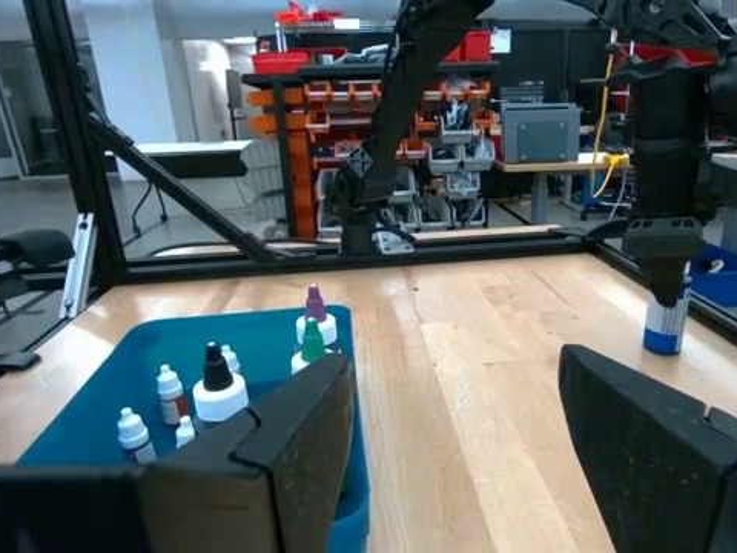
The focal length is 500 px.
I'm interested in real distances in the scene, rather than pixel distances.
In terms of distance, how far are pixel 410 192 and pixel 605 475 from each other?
7.177 feet

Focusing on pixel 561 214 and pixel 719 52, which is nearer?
pixel 719 52

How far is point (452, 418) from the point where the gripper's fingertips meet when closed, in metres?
0.304

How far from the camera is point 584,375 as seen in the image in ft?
0.293

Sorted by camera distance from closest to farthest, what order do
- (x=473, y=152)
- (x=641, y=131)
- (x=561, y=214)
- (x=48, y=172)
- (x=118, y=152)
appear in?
1. (x=641, y=131)
2. (x=118, y=152)
3. (x=473, y=152)
4. (x=561, y=214)
5. (x=48, y=172)

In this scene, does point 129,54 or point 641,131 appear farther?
point 129,54

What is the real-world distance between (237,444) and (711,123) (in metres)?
0.454

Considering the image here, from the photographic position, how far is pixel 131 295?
712 mm

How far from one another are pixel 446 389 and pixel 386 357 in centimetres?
8.2

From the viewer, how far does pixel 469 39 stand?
202.1cm

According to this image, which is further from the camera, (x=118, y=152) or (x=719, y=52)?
(x=118, y=152)

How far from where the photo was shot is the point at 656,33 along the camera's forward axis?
0.363 meters

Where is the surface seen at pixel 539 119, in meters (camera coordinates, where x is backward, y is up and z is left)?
(-1.983, 0.644, -0.702)

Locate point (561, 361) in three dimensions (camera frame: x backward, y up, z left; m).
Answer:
(-0.103, -0.018, -0.041)

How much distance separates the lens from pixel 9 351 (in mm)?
563

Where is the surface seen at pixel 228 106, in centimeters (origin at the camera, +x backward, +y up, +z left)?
(-444.9, 148.1, 121.7)

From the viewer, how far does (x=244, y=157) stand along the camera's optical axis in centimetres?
274.5

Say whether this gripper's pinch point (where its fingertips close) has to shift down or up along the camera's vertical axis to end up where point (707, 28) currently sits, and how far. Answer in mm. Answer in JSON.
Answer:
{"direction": "up", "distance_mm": 199}

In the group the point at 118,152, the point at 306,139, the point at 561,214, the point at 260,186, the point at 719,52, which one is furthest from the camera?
the point at 561,214

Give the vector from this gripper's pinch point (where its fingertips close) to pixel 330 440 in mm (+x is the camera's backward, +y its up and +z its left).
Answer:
(25, -8, 26)

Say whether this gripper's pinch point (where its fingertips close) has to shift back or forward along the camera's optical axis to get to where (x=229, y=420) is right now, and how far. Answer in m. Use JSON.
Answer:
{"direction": "back", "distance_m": 0.036}

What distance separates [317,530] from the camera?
7.7 centimetres

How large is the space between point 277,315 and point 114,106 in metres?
4.500

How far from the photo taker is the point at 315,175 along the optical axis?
267.3cm

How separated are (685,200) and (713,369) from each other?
0.159 meters

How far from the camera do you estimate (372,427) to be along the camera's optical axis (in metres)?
0.389

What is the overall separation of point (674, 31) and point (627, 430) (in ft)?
1.305
